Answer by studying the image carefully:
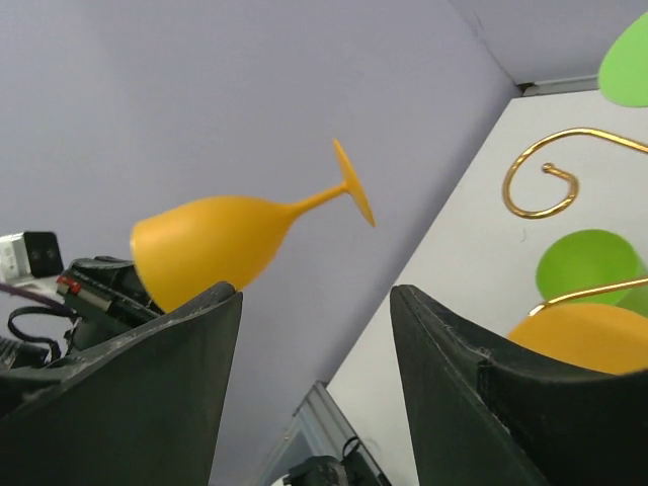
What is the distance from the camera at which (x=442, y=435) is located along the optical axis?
0.09 meters

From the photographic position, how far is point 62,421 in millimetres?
52

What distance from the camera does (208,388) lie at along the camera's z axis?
0.11 metres

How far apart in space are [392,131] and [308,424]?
595mm

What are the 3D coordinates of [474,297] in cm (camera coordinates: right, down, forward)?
(24.5, 9.1, 63.3)

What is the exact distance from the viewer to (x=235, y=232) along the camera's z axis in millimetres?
283

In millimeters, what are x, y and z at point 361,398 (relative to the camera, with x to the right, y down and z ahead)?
(73, 283, 710)

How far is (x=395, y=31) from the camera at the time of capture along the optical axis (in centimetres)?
70.7

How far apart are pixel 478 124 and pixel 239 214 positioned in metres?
0.70

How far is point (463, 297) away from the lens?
652 millimetres

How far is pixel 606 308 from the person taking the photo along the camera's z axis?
14.9cm

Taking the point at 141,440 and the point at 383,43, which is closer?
the point at 141,440

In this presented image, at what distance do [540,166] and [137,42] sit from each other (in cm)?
66.2

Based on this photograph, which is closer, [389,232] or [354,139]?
[354,139]

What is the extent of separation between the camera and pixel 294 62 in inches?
25.70

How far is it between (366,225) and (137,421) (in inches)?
28.62

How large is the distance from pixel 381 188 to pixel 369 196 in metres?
0.03

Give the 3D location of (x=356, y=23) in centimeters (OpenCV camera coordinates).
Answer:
(6.1, -37.1, 67.7)

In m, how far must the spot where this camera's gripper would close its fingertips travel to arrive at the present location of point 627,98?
0.18

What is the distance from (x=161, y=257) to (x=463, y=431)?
0.795ft

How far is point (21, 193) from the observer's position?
0.56 m

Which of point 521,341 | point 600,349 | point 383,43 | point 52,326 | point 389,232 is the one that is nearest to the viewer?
point 600,349

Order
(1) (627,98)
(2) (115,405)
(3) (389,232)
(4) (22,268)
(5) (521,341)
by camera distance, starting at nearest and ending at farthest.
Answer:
(2) (115,405) < (5) (521,341) < (1) (627,98) < (4) (22,268) < (3) (389,232)

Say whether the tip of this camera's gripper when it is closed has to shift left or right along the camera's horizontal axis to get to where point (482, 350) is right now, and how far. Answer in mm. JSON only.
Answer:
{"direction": "right", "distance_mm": 36}

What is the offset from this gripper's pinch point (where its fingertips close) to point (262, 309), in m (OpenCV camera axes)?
(-0.106, 0.110, 0.592)

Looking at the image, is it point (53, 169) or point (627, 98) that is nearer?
point (627, 98)

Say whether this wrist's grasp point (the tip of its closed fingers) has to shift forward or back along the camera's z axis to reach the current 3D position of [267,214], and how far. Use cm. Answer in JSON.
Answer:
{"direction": "forward", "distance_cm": 14.6}
